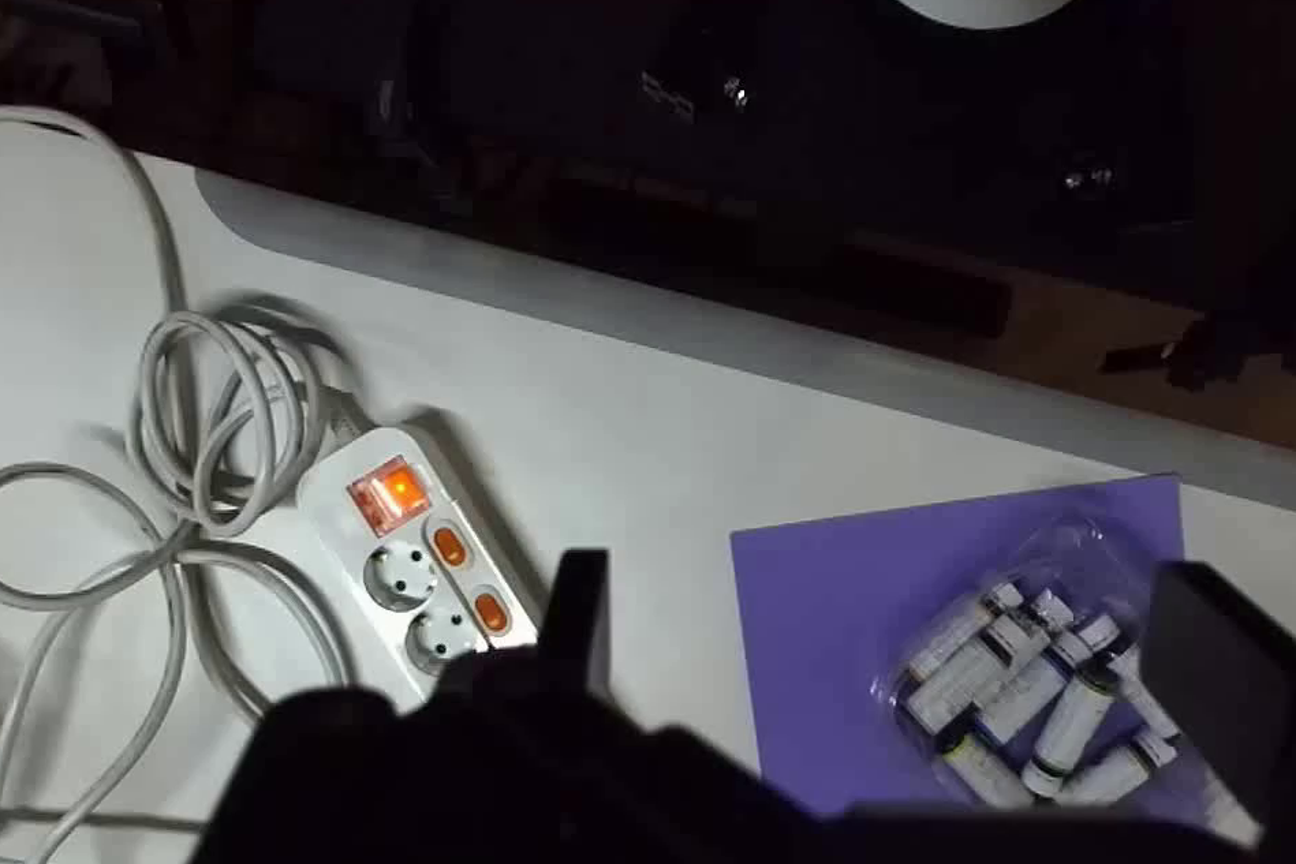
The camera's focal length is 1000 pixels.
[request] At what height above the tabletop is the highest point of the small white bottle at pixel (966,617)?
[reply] around 2.9 cm
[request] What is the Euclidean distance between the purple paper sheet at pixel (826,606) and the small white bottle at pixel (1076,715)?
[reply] around 14.8 cm
